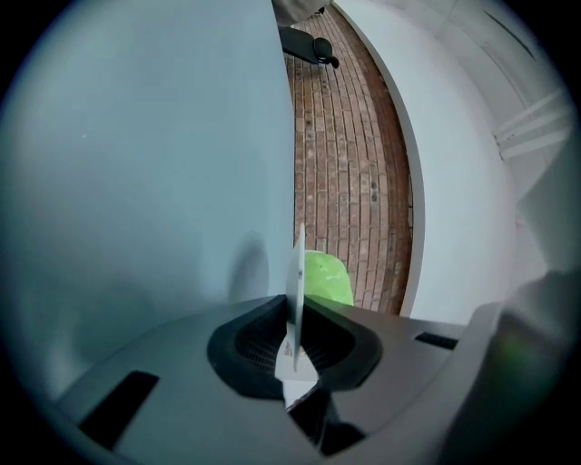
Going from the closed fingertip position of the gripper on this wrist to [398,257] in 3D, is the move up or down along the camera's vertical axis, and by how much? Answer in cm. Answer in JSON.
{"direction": "down", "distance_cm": 10.0}

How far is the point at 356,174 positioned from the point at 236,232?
0.717 m

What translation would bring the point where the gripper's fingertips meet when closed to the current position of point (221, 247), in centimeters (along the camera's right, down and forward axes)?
(-7.5, -3.7, 1.5)

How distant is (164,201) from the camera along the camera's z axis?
0.207 feet

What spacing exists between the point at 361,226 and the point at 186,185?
0.737 meters

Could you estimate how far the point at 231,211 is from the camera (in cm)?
14.0

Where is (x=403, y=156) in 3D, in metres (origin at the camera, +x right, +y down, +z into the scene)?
(0.668, -0.437, 0.615)

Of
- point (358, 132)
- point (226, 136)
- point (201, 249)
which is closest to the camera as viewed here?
point (201, 249)

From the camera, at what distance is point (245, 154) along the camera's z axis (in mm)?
163

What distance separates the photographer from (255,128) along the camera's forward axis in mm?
184

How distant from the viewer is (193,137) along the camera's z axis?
7.7 centimetres

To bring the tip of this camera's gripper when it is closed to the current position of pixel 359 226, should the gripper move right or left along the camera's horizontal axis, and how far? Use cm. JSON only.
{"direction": "right", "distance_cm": 34.8}

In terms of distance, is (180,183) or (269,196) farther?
(269,196)

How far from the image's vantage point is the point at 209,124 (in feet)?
0.293

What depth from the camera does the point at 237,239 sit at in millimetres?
156

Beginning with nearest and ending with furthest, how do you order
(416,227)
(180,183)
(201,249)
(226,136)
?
(180,183)
(201,249)
(226,136)
(416,227)

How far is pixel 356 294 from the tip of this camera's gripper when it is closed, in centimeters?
74.3

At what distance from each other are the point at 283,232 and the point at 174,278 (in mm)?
387

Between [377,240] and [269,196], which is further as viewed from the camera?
[377,240]

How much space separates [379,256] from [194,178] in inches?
32.21

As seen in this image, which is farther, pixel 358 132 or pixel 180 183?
pixel 358 132

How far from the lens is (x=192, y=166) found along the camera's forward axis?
82 mm

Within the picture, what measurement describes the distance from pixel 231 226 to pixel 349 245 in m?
0.657

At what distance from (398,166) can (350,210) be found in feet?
1.329

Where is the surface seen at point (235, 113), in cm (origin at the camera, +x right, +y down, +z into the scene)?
(-6.4, -13.5, 12.4)

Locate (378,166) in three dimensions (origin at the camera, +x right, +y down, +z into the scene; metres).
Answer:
(0.484, -0.352, 0.642)

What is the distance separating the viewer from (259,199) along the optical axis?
22.2cm
